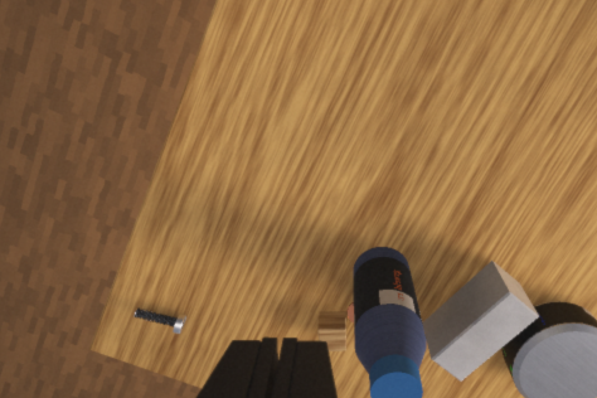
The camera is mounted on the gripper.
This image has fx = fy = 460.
(1) How far to the left or right of where the gripper is pointing is the spot at <431, 368> (millimeters)?
Solution: Right 84 mm.
(2) How much left-right adjustment before the fingers are lined up with the bottle (millimeters)?
Solution: Right 35 mm.
(3) From the tips of the fingers, how far forward along the approach axis is the bottle (millimeters)?
Solution: 174 mm.
(4) Determine whether the can or the block at <477, 321> is closer to the gripper's fingertip.
Solution: The block.
(5) How far is the bolt from the end of the gripper fingers (millimeters)?
Solution: 350 mm.
(6) Distance from the end of the fingers to the block at <333, 330>, please. (in millimeters)
Solution: 311 mm.
